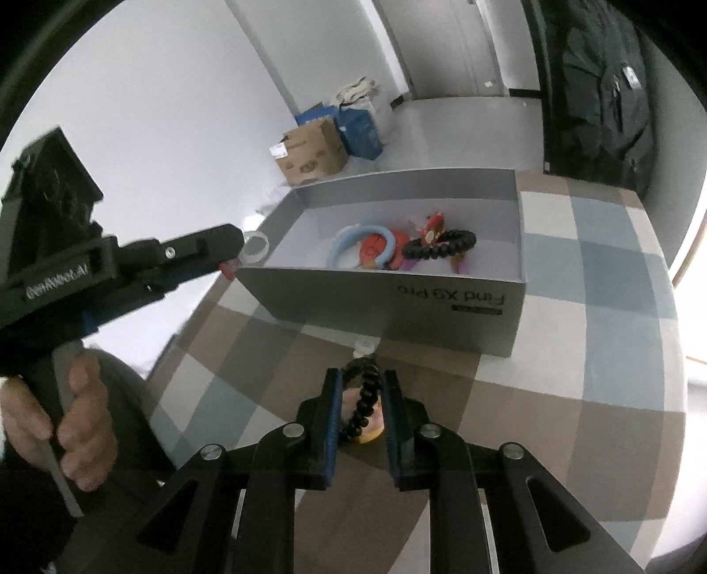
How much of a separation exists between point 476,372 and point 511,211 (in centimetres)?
10.8

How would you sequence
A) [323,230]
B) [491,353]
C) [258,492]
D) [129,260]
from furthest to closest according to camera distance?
[323,230] → [491,353] → [129,260] → [258,492]

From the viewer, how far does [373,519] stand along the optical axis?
107mm

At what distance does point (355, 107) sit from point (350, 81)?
0.536 metres

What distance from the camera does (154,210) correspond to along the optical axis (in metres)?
0.726

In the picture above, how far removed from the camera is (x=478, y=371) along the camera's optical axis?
137mm

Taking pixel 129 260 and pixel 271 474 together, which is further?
pixel 129 260

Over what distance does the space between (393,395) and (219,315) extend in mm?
220

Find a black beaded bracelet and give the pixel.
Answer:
(362,399)

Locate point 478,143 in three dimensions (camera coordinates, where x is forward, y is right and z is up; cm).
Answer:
(111.1, 59.7, 83.5)

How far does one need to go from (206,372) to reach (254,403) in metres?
0.073

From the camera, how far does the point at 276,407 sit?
0.168 metres

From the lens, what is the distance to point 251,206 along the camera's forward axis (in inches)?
41.78

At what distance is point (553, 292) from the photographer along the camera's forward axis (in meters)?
0.144

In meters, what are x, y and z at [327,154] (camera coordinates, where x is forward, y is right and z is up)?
(0.986, -0.136, 0.625)

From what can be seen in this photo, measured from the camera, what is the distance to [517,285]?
91mm

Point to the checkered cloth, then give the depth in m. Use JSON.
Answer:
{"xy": [574, 335], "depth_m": 0.123}

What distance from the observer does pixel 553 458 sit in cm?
9.2

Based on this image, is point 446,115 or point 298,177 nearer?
point 298,177
